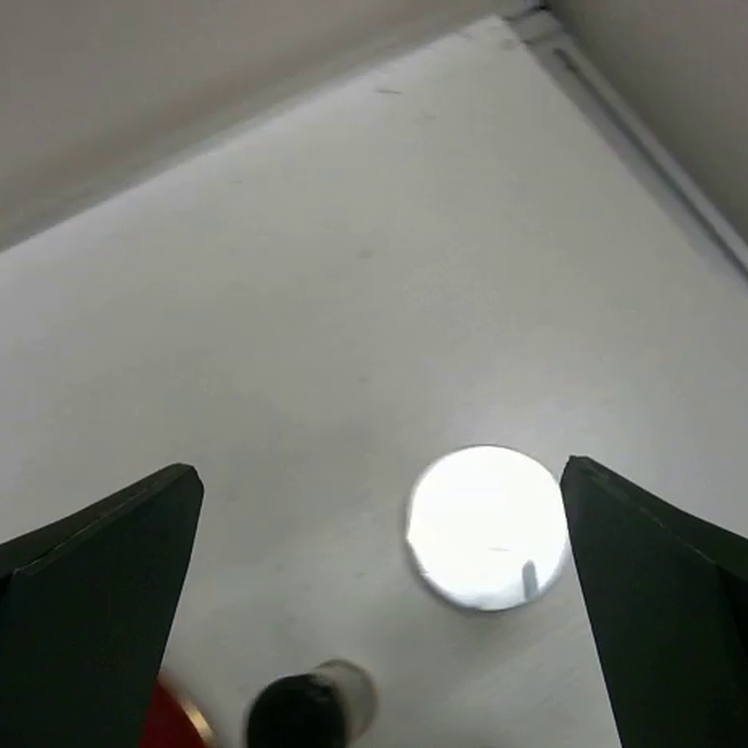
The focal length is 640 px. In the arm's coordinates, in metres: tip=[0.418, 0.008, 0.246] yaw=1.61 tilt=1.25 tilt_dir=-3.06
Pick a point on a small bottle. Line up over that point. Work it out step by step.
Small bottle: at (306, 718)
Spot straight below the gripper: (437, 570)
Error right in the image ≈ -0.048 m
Error up in the image ≈ -0.063 m
Image right, in the arm's axes = (cos(yaw), sin(yaw)) = (cos(1.61), sin(1.61)) = (-0.039, 0.999)
Image up, in the arm's axes = (-sin(yaw), cos(yaw)) = (-0.999, -0.039)
Move = error right × image right + error up × image up = -0.048 × (-0.039, 0.999) + (-0.063) × (-0.999, -0.039) = (0.065, -0.045) m
Target = tip + move = (0.418, 0.008) + (0.065, -0.045) = (0.483, -0.037) m
Distance to move = √(0.065² + (-0.045)²) = 0.079 m
Lined up to begin with (within 0.02 m)? 0.079 ≥ 0.02, so no
